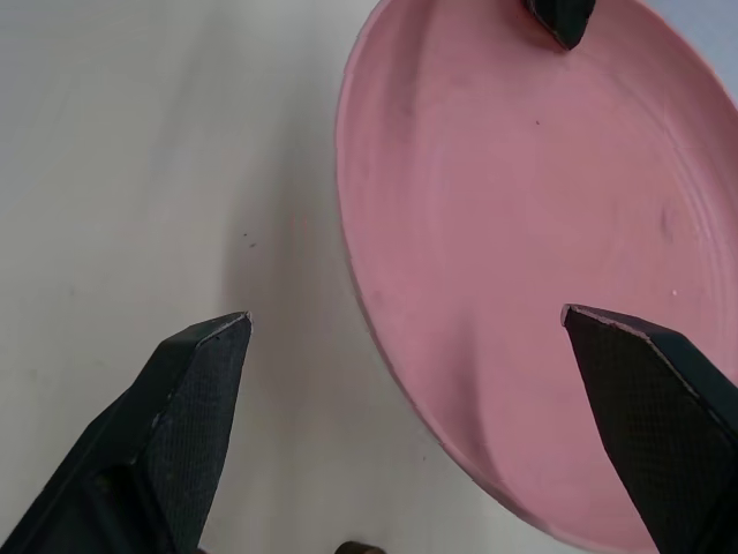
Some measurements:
Between the surface at <630, 222> and the surface at <405, 59>, the object deeper in the scene is the surface at <630, 222>.
Comparing the surface at <657, 286> with the surface at <113, 406>, the object at greater depth is the surface at <657, 286>.
Between the surface at <540, 233> and the surface at <692, 170>, the greater distance from the camera belongs to the surface at <692, 170>.
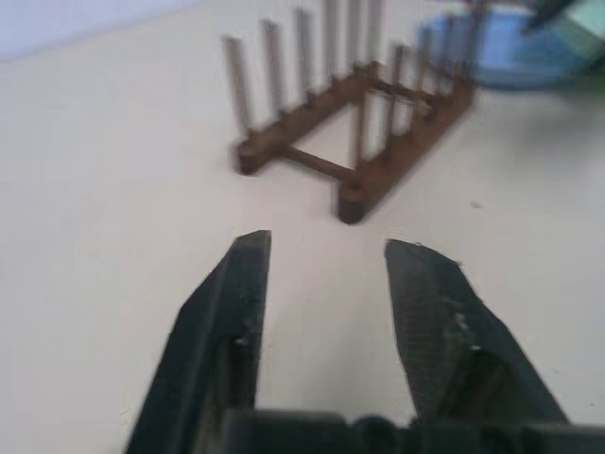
Between the surface at <395, 253> and the surface at <311, 94>, the object deeper in the scene is the surface at <311, 94>.
Comparing the surface at <477, 153> with the surface at <456, 323>, the object at greater depth is the surface at <477, 153>.
Between the surface at <561, 419> and the surface at <359, 176>, the greater distance from the camera belongs to the surface at <359, 176>.
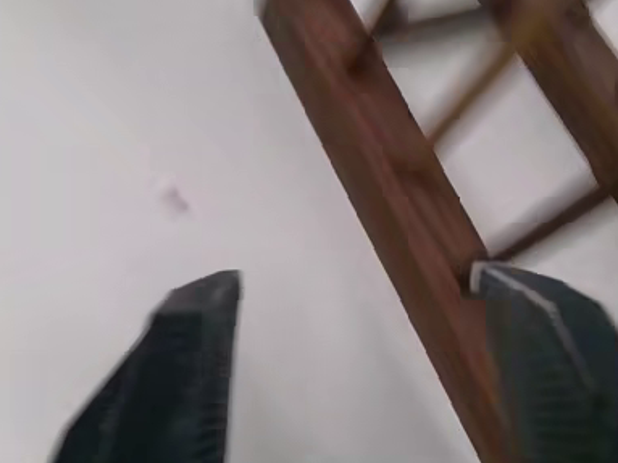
Between the surface at <568, 331> and the surface at <360, 336>, the object deeper in the scene is the surface at <360, 336>.
Comparing the surface at <449, 428> with the surface at <288, 87>, the object at greater depth is the surface at <288, 87>.
Between the surface at <580, 118> and the surface at <357, 58>, the greater distance from the camera belongs to the surface at <580, 118>.
